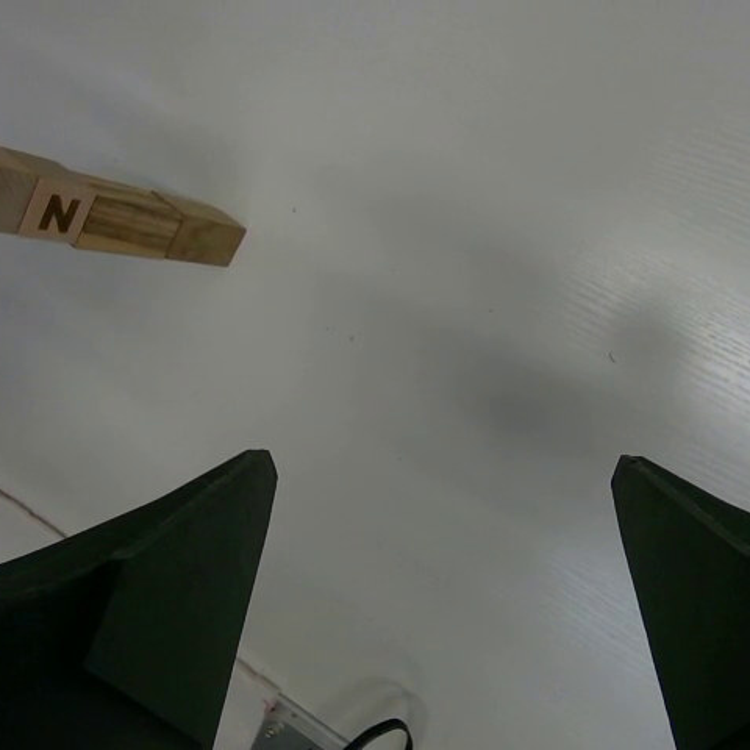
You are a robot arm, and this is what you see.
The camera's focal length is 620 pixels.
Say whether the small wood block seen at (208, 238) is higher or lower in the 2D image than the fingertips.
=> Higher.
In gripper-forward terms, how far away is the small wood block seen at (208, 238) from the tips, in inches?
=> 9 inches.
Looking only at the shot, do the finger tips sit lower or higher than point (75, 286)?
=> Lower.
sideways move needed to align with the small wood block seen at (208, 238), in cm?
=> 15 centimeters to the left.
